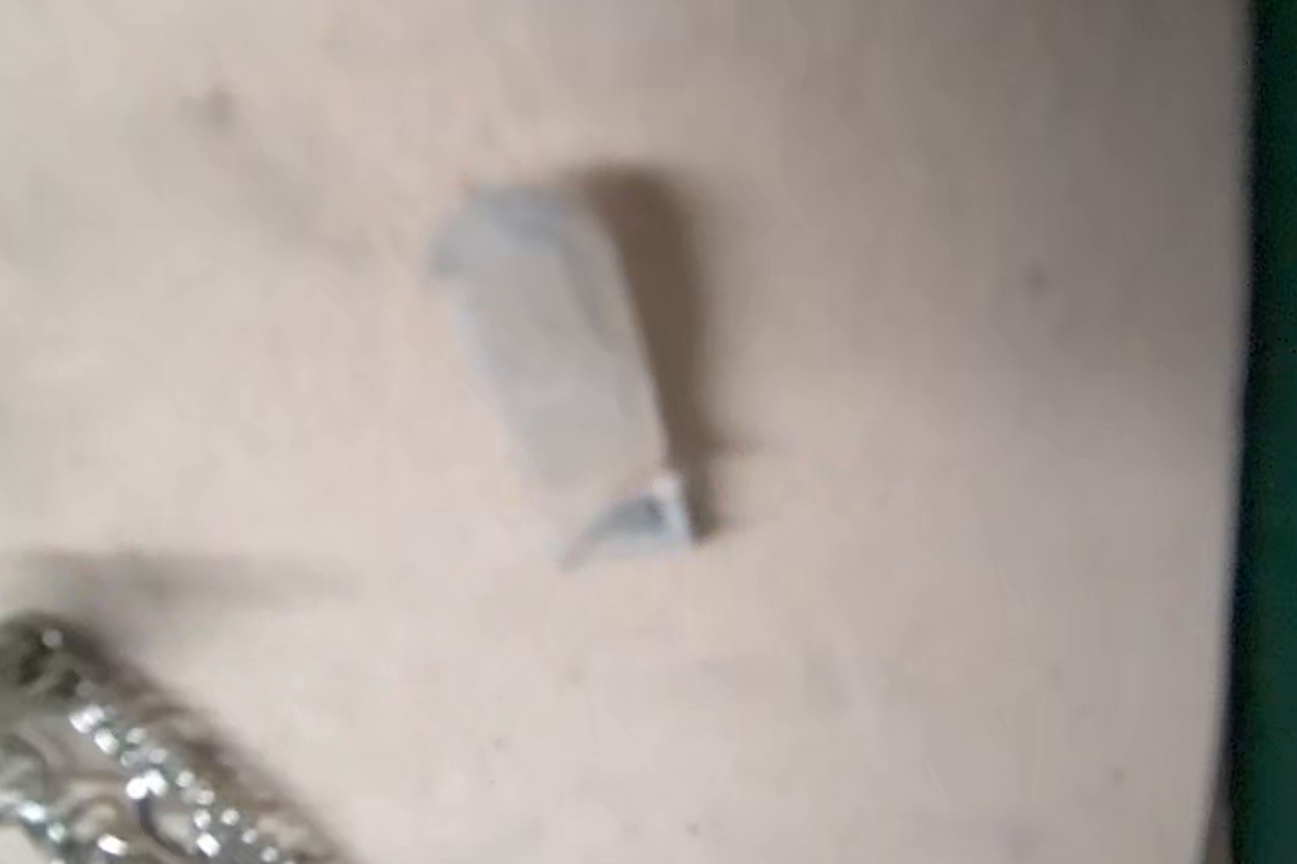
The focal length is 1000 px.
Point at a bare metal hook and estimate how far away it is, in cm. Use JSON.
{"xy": [566, 368], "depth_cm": 5.1}
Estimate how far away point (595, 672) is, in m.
0.064
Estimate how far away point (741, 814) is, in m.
0.070
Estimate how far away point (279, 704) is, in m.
0.068
